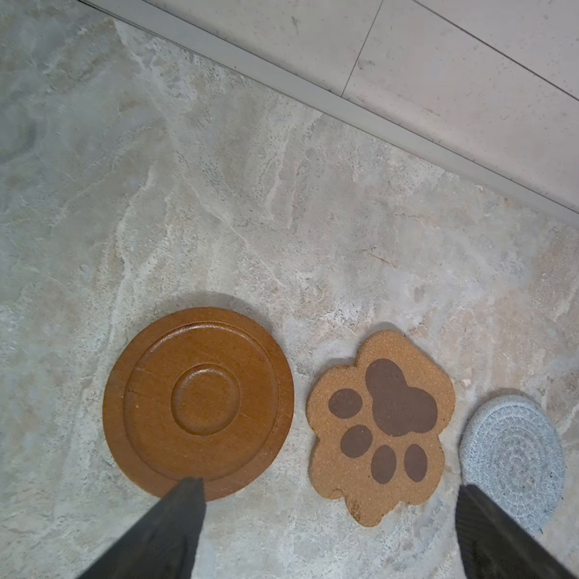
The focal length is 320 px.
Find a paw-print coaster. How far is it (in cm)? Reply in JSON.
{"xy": [380, 405], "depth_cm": 24.0}
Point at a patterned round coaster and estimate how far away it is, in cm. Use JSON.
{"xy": [512, 459], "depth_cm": 26.9}
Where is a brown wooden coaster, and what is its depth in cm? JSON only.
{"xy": [199, 392], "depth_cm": 20.2}
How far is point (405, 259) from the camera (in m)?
0.27
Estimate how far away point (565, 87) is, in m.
0.25
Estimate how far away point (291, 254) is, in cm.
23.9
